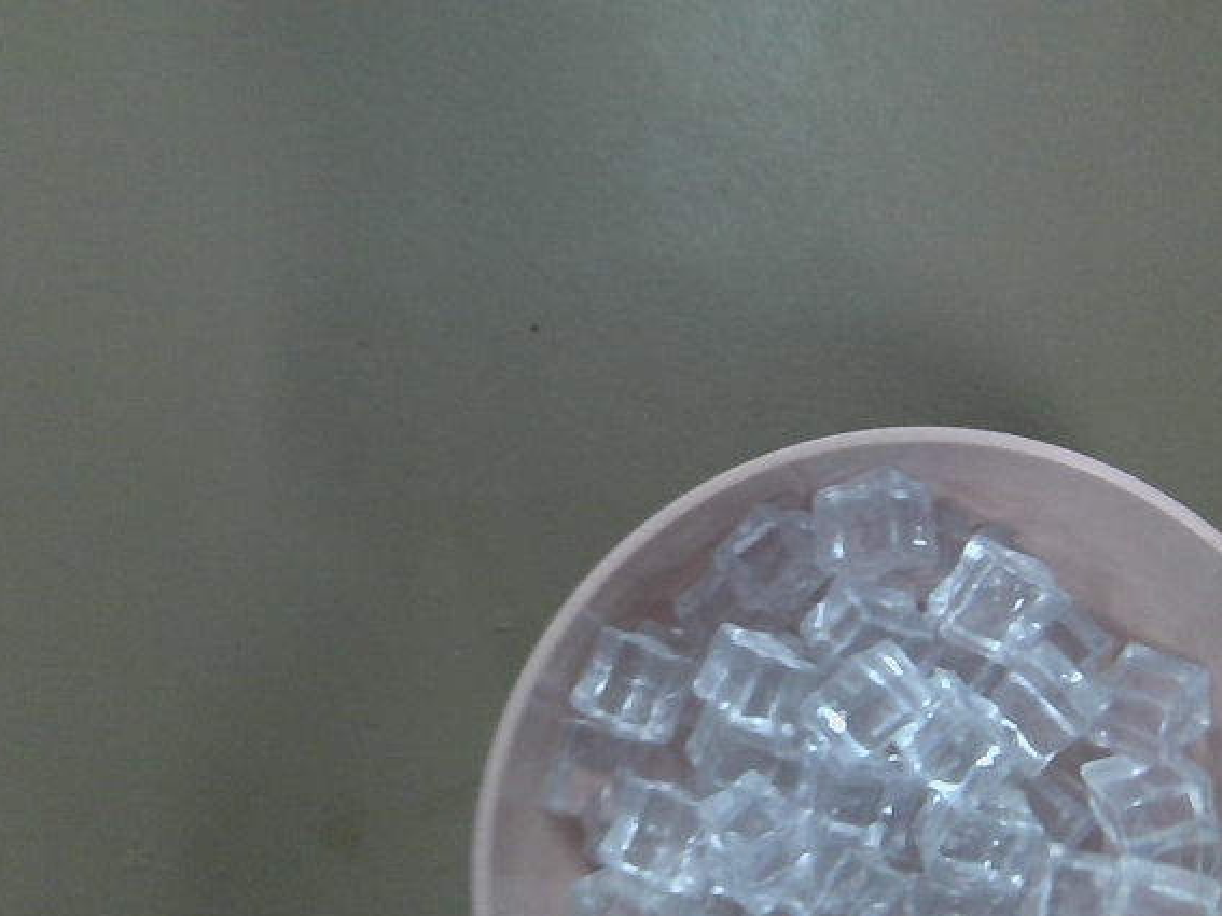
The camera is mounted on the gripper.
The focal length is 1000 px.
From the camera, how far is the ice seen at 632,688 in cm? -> 25.8
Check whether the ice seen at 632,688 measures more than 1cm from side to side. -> yes
